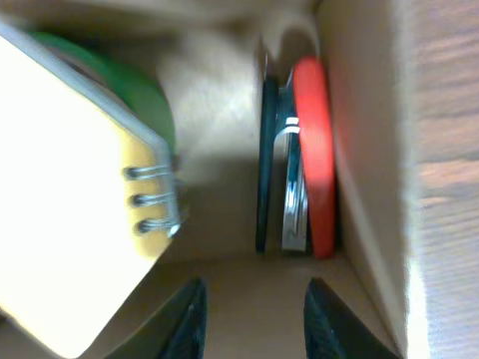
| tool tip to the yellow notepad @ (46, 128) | 0.074 m |
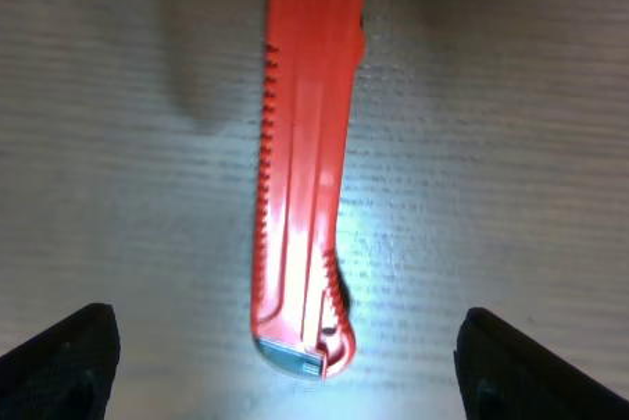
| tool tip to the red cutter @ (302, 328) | 0.063 m |
